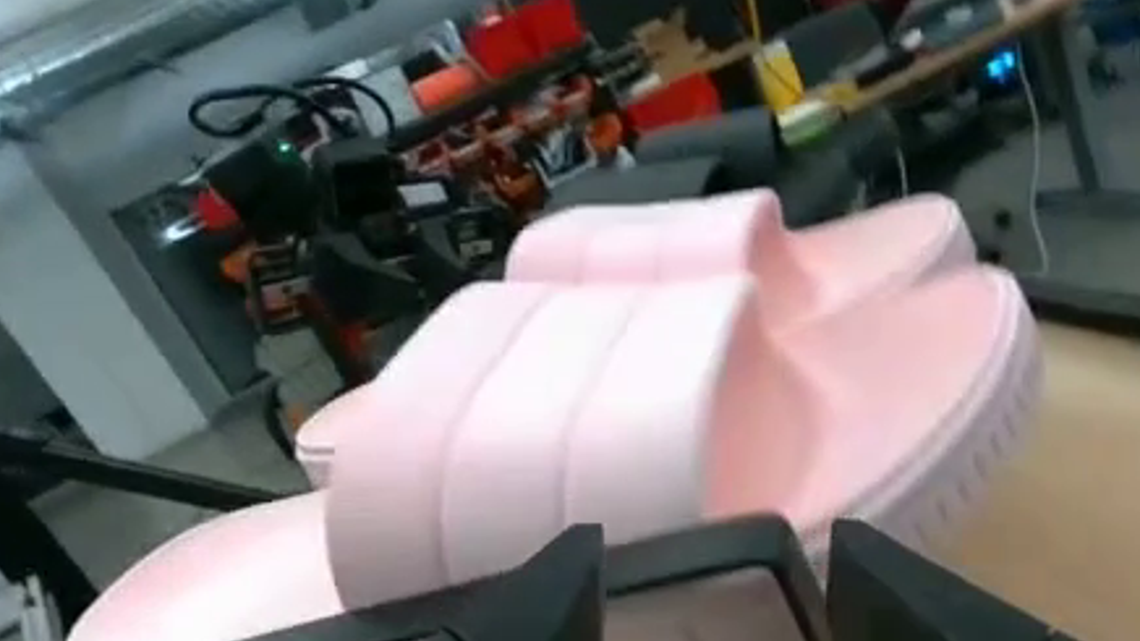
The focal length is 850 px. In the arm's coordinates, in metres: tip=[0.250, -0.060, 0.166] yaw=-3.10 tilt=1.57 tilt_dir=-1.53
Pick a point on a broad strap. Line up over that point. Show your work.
Broad strap: pixel (532, 425)
Where the gripper would land: below the picture
Error right in the picture ≈ -0.025 m
Error up in the picture ≈ 0.046 m
Picture right, in the arm's axes = (cos(yaw), sin(yaw)) = (cos(-3.10), sin(-3.10)) = (-0.999, -0.042)
Picture up, in the arm's axes = (-sin(yaw), cos(yaw)) = (0.042, -0.999)
Move = error right × picture right + error up × picture up = -0.025 × (-0.999, -0.042) + 0.046 × (0.042, -0.999) = (0.027, -0.045) m
New position = tip + move = (0.250, -0.060) + (0.027, -0.045) = (0.277, -0.105) m
Length of the move = √(0.027² + (-0.045)²) = 0.052 m
Lined up before the move (within 0.02 m)? 0.052 ≥ 0.02, so no
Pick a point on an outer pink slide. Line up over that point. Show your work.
Outer pink slide: pixel (618, 406)
Where the gripper would land: below the picture
Error right in the picture ≈ -0.009 m
Error up in the picture ≈ 0.044 m
Picture right, in the arm's axes = (cos(yaw), sin(yaw)) = (cos(-3.10), sin(-3.10)) = (-0.999, -0.042)
Picture up, in the arm's axes = (-sin(yaw), cos(yaw)) = (0.042, -0.999)
Move = error right × picture right + error up × picture up = -0.009 × (-0.999, -0.042) + 0.044 × (0.042, -0.999) = (0.011, -0.044) m
New position = tip + move = (0.250, -0.060) + (0.011, -0.044) = (0.261, -0.104) m
Length of the move = √(0.011² + (-0.044)²) = 0.045 m
Lined up before the move (within 0.02 m)? 0.045 ≥ 0.02, so no
